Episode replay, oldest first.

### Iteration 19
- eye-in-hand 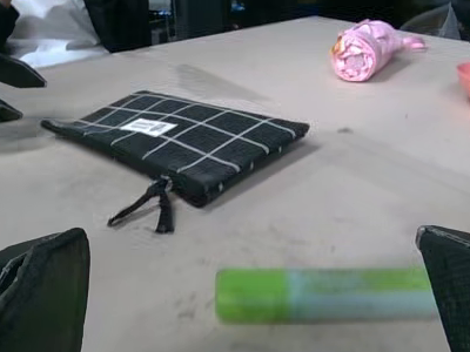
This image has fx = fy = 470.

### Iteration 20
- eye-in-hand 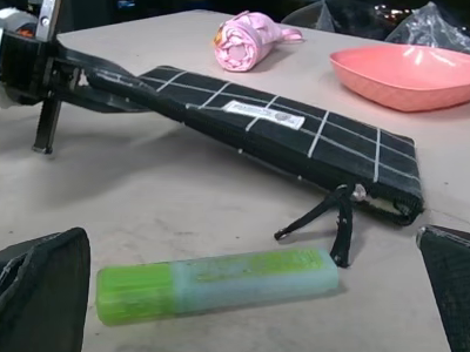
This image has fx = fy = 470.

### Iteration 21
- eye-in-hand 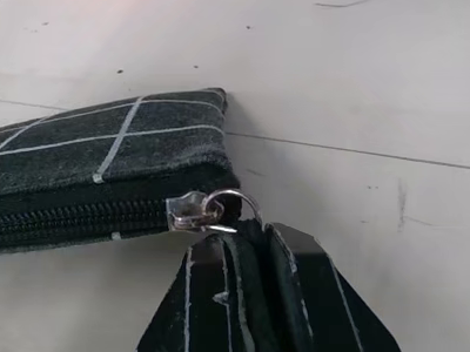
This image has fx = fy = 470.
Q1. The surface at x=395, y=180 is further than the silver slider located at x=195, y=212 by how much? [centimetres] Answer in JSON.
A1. {"value_cm": 8.4}

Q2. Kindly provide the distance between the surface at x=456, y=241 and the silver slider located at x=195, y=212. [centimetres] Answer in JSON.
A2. {"value_cm": 10.8}

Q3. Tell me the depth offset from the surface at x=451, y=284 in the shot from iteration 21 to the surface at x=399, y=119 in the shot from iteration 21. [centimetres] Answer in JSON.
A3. {"value_cm": 4.4}

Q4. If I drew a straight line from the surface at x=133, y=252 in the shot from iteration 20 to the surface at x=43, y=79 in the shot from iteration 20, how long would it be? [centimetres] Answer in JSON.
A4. {"value_cm": 13.1}

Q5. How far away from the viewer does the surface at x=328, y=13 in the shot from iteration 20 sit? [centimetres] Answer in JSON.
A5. {"value_cm": 108.7}

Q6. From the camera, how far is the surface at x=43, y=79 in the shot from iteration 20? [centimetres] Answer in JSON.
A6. {"value_cm": 29.2}

